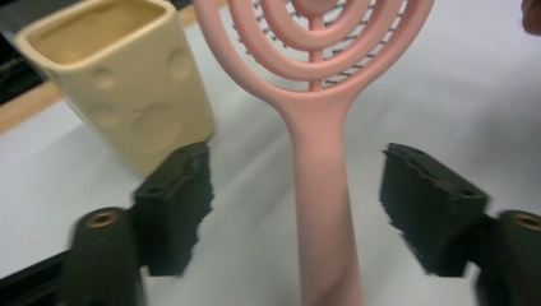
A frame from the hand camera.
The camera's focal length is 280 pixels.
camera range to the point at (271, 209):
20.4 cm
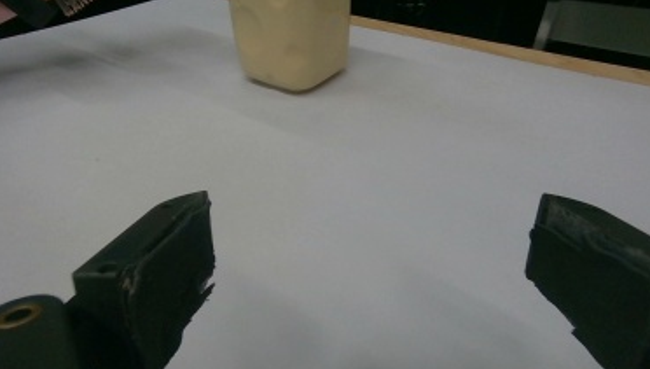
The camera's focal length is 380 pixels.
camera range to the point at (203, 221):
8.4 cm
